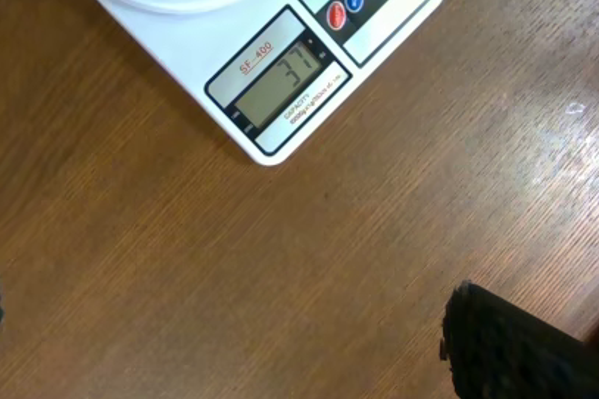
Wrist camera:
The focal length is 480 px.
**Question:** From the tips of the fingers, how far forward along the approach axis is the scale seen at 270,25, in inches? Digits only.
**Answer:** 7.8

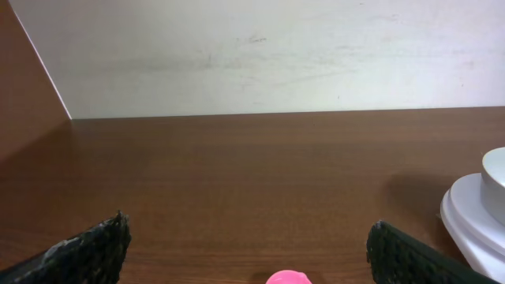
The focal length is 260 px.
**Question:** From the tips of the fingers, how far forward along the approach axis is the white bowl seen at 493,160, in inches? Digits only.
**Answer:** 6.4

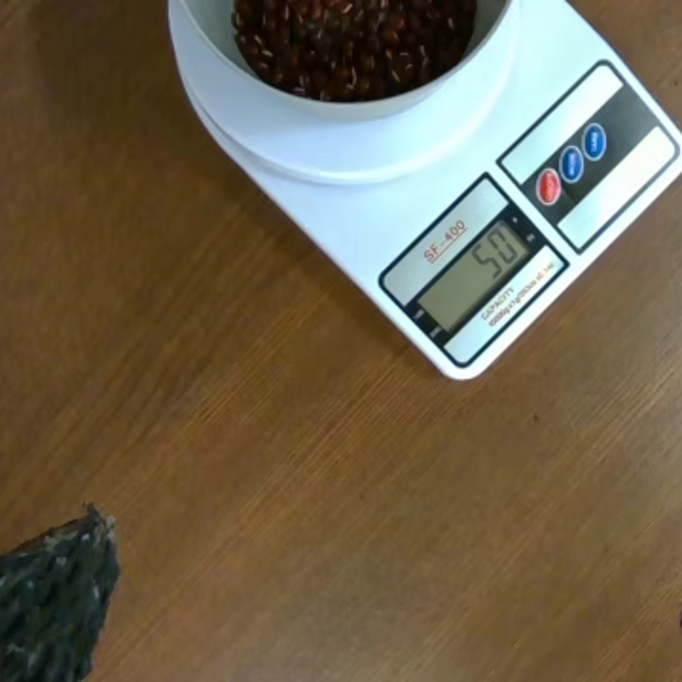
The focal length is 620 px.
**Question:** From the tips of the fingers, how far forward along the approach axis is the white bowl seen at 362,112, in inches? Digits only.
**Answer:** 6.2

